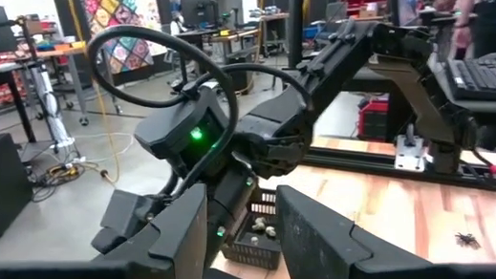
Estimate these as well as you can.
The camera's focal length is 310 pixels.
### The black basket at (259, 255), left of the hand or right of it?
Right

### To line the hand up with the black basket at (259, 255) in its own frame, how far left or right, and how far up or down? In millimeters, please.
Right 55 millimeters; down 249 millimeters

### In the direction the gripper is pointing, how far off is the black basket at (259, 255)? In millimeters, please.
270 millimeters

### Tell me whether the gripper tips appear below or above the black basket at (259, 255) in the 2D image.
Above

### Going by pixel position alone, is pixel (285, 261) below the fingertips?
Yes

